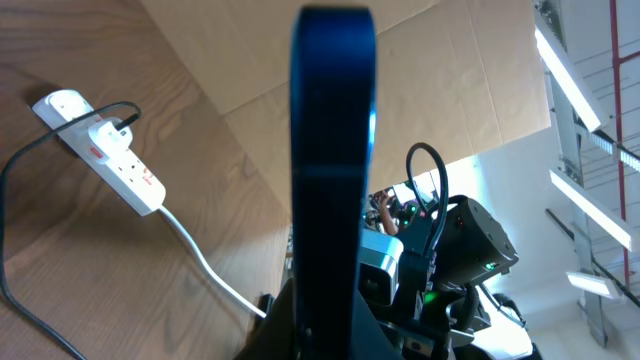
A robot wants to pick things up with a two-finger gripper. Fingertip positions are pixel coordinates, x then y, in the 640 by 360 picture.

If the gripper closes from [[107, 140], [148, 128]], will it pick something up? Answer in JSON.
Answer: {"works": false, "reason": "slips"}

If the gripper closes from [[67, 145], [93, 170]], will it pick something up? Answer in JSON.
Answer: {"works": false, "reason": "slips"}

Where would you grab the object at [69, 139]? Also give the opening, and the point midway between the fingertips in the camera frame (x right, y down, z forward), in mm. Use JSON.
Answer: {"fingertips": [[113, 112], [135, 135]], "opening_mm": 42, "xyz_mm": [-283, -80, 461]}

